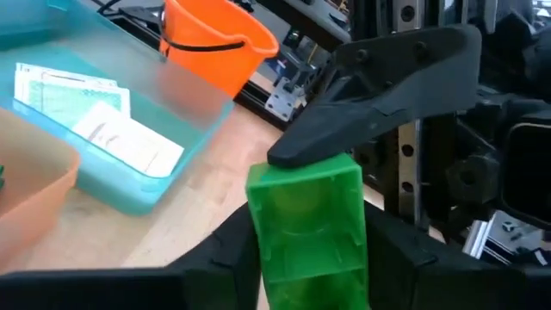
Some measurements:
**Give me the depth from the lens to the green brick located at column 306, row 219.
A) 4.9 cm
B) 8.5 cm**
B)

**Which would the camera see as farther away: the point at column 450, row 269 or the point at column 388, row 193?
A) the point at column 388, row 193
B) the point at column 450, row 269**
A)

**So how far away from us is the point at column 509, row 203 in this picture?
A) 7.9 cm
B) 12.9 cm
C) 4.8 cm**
B)

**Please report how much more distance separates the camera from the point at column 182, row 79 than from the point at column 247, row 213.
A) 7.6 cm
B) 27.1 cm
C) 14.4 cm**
B)

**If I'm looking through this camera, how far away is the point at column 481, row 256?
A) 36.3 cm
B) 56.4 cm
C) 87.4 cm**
B)

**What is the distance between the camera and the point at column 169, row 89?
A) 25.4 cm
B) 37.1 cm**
B)

